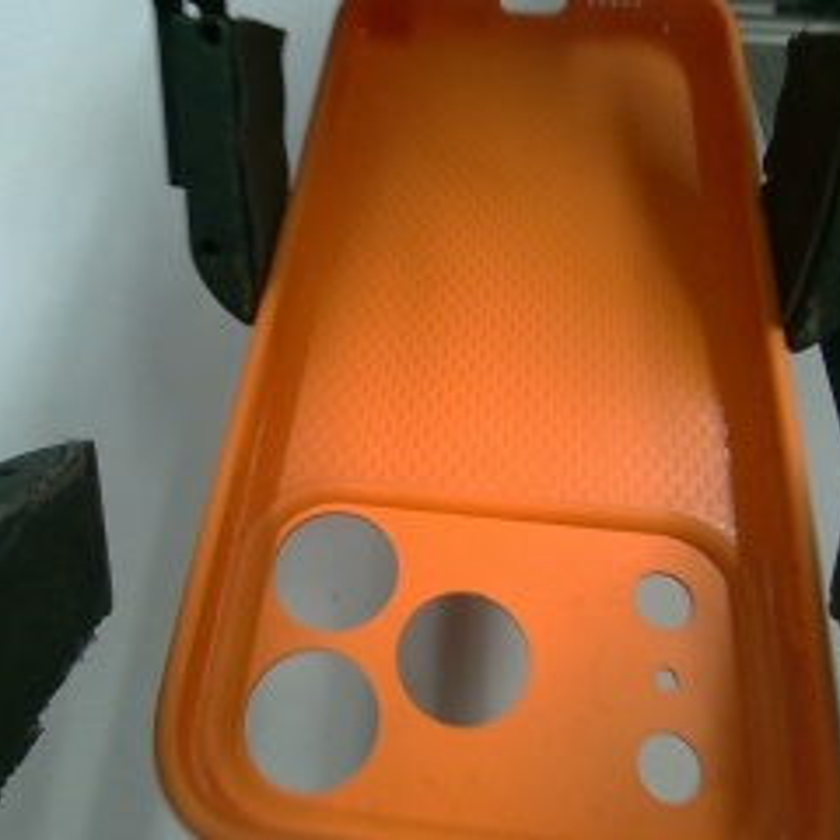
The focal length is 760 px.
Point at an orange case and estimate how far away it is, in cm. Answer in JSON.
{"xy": [512, 393], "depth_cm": 11.2}
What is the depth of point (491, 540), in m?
0.101
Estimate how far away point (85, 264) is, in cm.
22.1
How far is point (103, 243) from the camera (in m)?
0.225
